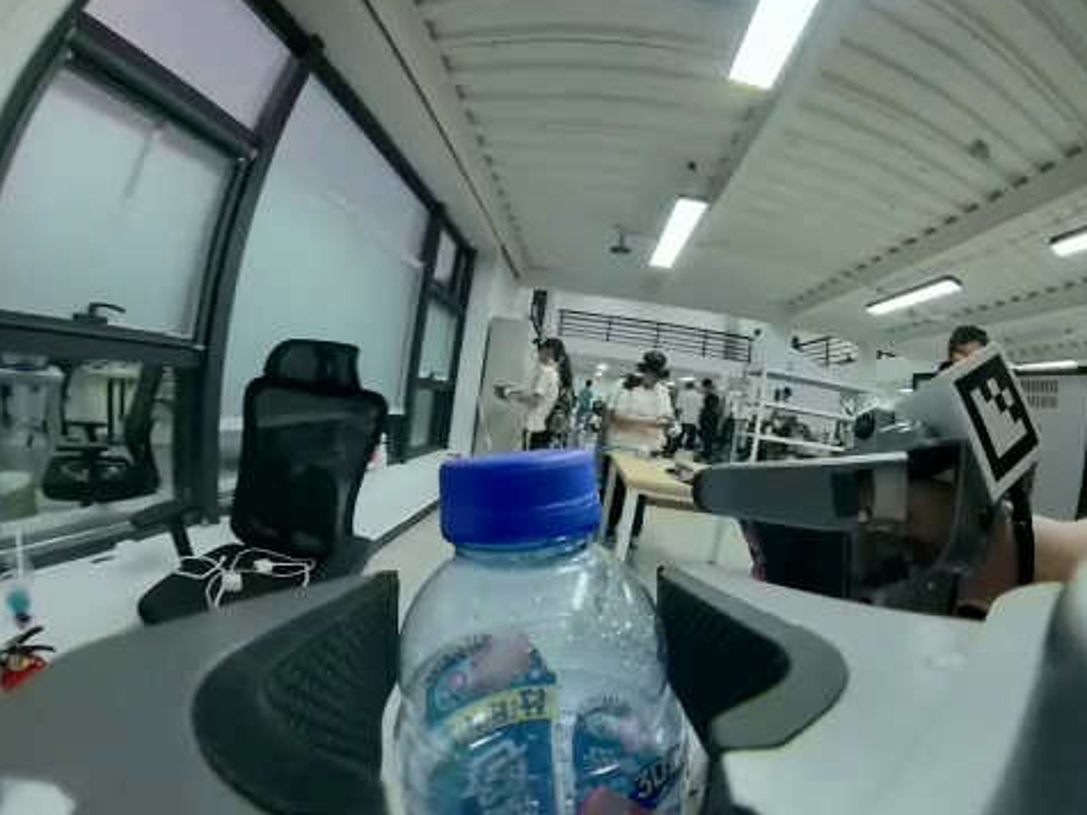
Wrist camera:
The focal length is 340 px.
* **range to the lid (m):** 0.068
* **the lid width (real) (m):** 0.018
* **max dimension of the lid (m):** 0.034
